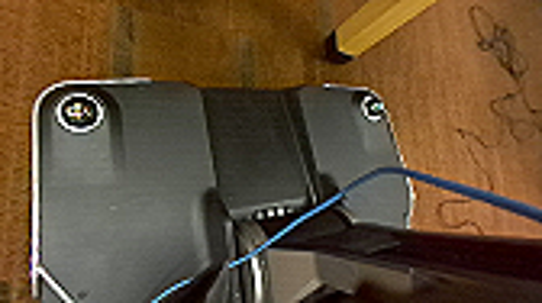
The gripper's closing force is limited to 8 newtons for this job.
Q1. How far from the camera would you say the yellow table leg @ (375, 24) is in millimeters? Reply in plain English.
A1. I'd estimate 795mm.

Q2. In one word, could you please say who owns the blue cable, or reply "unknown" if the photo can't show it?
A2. Unknown

Q3. does the camera sit more than 700mm from point (472, 143)
A3. Yes

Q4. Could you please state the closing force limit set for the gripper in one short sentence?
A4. The closing force limit is 8 newtons.

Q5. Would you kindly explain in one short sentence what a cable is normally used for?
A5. A cable is normally used to carry power or data between devices.

Q6. Looking at this photo, is point (82, 46) farther from the camera than point (282, 46)?
A6. No

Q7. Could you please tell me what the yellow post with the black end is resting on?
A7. The brown floor.

Q8. Find the distance between point (504, 20) and the camera. In millimeters, please. Reply in plain English.
A8. Looks like 1609mm.

